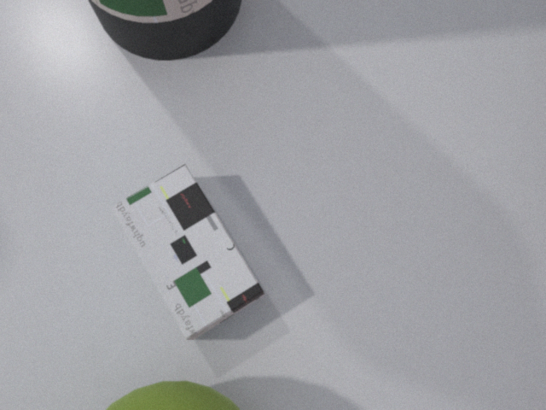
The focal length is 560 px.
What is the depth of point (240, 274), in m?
0.269
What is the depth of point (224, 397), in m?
0.244
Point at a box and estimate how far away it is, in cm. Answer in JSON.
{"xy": [188, 252], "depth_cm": 27.2}
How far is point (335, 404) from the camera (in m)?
0.280
